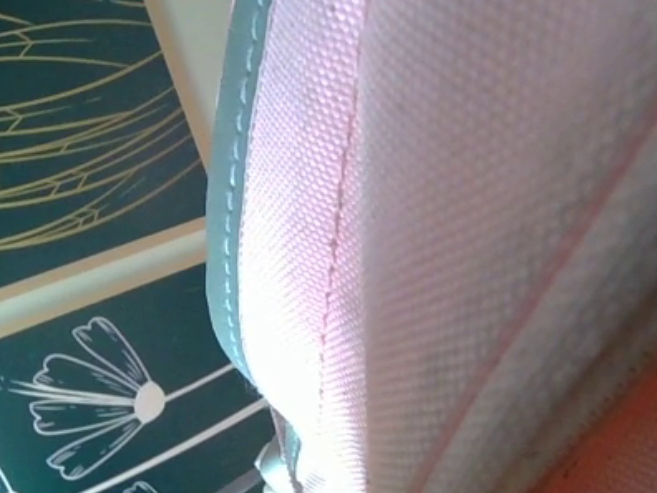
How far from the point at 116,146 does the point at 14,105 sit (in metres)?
0.088

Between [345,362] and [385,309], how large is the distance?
0.028m

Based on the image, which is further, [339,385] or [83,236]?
[83,236]

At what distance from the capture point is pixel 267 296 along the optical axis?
11.1 cm

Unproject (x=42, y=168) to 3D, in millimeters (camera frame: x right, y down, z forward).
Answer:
(-254, -68, 615)

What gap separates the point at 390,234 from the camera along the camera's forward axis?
7.5 centimetres

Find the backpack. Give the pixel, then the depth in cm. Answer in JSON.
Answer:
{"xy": [518, 231], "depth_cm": 6.0}

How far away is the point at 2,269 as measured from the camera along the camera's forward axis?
613 millimetres

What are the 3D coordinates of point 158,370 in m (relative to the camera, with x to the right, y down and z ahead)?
(-0.170, 0.126, 0.667)

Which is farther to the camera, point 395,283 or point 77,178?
point 77,178

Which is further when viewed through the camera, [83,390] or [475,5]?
[83,390]

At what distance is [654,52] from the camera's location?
0.050 m

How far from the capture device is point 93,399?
65.0 centimetres

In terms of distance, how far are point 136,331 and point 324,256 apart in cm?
59.2

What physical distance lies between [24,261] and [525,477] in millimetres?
630

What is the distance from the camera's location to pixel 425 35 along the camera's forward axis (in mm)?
70

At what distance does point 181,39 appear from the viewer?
0.635 metres

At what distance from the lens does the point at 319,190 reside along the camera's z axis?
0.099 m
